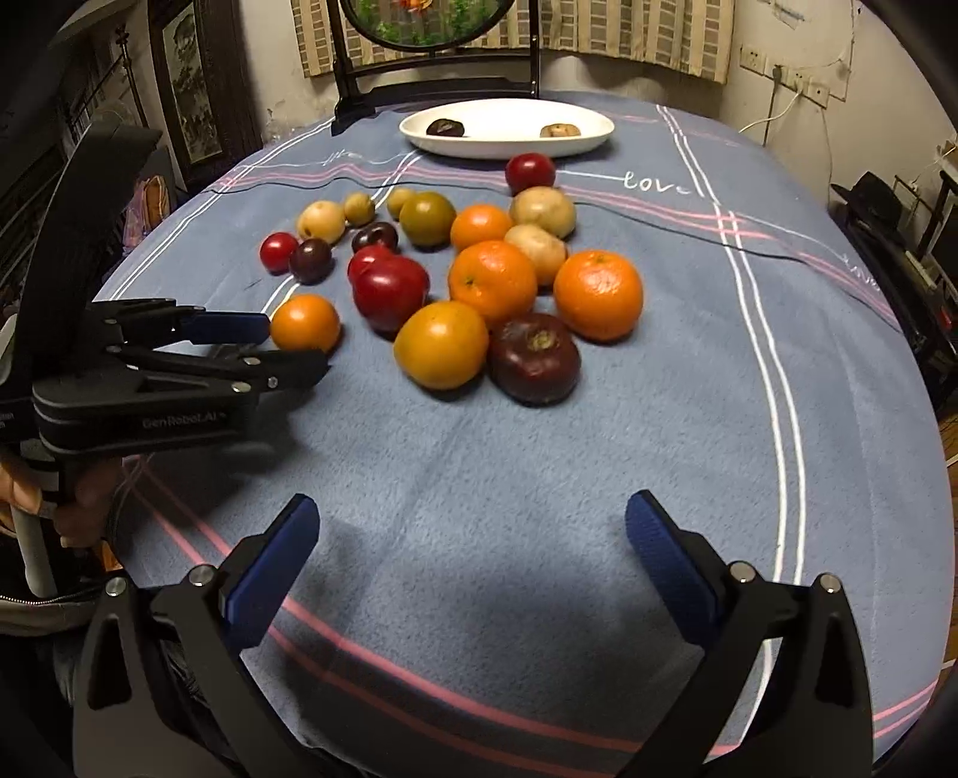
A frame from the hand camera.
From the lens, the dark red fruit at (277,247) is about 227 millimetres away.
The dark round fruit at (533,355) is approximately 39 millimetres in width.
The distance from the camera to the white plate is 392 millimetres.
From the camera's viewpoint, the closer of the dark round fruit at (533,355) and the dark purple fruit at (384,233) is the dark round fruit.
